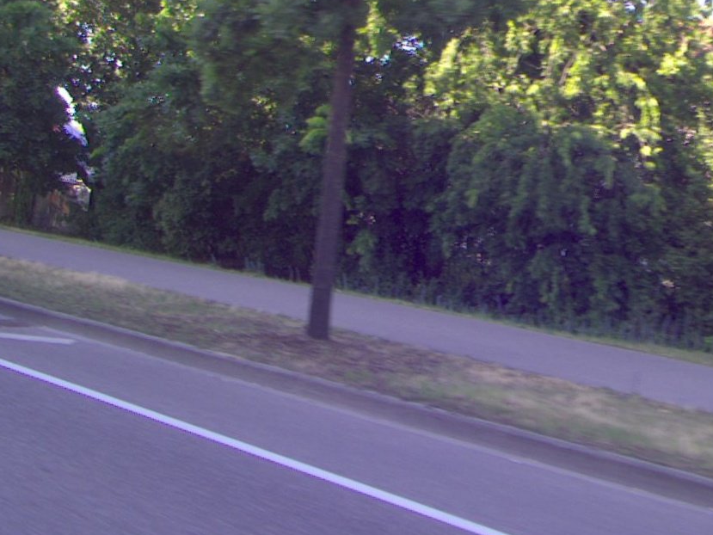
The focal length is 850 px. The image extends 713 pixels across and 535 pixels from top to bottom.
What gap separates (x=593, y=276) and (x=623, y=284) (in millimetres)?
764

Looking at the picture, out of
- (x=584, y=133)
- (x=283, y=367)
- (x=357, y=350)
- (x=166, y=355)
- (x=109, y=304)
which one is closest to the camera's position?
(x=283, y=367)

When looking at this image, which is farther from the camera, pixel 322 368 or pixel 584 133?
pixel 584 133

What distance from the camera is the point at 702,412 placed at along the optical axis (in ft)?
27.0

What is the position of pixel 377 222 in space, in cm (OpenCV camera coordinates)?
(54, -101, 2018)

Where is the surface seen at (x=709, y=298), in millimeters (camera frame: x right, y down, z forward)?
(6567, 585, 15006)

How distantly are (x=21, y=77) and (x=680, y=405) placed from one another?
20886 mm

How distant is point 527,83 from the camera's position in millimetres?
16355

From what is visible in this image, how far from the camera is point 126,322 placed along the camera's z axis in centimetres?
982

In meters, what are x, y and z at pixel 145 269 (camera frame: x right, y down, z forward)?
(-3.66, 0.03, 16.24)

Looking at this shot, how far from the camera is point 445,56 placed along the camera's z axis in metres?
15.5

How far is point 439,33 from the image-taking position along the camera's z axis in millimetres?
8589

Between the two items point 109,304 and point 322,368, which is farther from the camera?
point 109,304

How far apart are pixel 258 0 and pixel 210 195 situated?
14.4 metres

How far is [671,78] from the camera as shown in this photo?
17.4 meters

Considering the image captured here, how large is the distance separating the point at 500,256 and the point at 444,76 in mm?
4071

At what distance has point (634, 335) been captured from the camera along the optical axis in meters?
14.7

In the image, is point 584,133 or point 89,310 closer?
point 89,310

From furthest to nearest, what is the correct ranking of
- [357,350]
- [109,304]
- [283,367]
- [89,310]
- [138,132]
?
[138,132]
[109,304]
[89,310]
[357,350]
[283,367]

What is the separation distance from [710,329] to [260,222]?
12014 millimetres

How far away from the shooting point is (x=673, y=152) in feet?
52.9

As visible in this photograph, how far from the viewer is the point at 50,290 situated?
12.1 meters

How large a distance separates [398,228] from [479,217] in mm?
4384
